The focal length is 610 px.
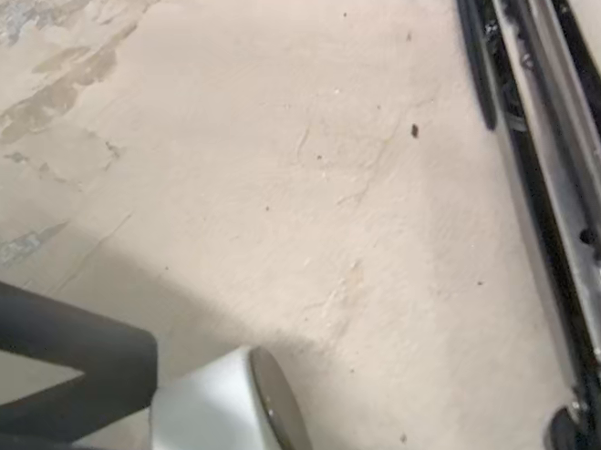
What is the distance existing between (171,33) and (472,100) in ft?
0.431

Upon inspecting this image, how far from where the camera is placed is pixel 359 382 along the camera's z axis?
147 mm

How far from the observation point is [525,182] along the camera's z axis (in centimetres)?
13.4

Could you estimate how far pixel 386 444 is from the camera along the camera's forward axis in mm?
137

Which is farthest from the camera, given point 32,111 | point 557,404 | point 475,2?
point 32,111

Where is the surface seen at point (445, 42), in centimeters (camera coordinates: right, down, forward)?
(4.6, -5.5, 19.9)

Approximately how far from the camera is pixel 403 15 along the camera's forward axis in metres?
0.213

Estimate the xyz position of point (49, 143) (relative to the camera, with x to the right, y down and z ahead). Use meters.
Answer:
(-0.099, -0.030, 0.239)

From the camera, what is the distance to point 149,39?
10.09 inches

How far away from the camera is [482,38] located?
16.6 centimetres

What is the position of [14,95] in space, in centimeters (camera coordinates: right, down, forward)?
(-12.6, -5.3, 26.7)

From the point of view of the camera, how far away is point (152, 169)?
0.211 m

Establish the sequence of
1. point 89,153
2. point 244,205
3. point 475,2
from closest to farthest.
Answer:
point 475,2, point 244,205, point 89,153

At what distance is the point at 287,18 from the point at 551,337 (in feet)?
0.484

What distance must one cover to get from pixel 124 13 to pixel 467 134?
0.172m

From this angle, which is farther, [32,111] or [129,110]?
[32,111]

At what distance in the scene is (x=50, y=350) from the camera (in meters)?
0.121

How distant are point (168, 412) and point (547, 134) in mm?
97

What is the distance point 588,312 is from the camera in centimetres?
11.3

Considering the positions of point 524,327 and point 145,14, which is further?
point 145,14

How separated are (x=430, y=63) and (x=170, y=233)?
97 millimetres

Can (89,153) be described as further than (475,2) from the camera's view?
Yes

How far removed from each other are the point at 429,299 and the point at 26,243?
14.0cm
